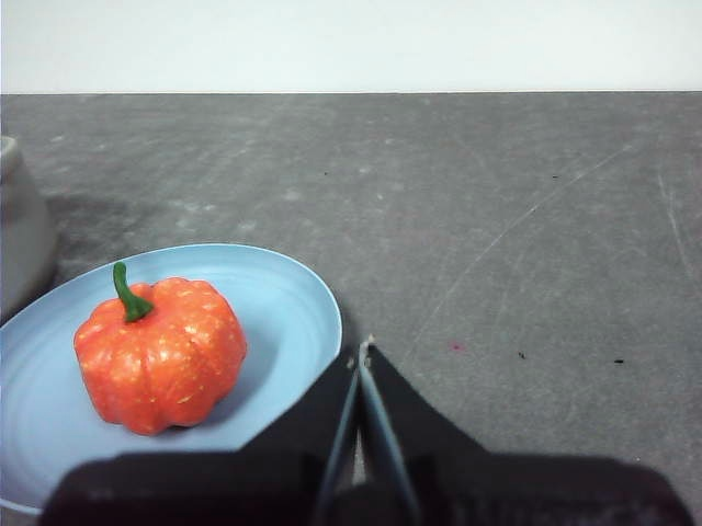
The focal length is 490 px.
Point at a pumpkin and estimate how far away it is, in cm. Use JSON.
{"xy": [160, 353], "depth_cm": 22.8}
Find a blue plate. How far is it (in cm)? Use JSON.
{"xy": [280, 296], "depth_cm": 33.4}
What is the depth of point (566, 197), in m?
0.439
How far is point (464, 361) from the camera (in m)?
0.287
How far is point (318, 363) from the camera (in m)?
0.283
